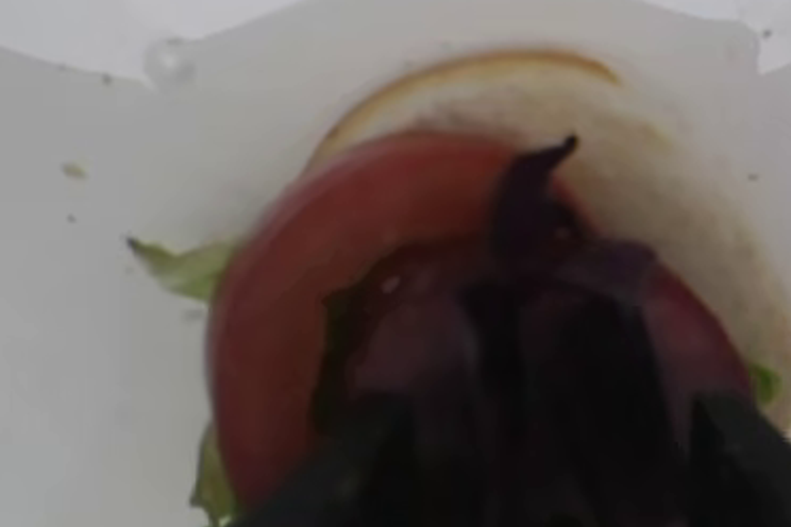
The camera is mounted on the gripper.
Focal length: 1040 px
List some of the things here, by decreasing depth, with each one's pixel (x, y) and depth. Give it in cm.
- green lettuce leaf: [766, 385]; 15.6 cm
- green lettuce leaf: [196, 273]; 14.2 cm

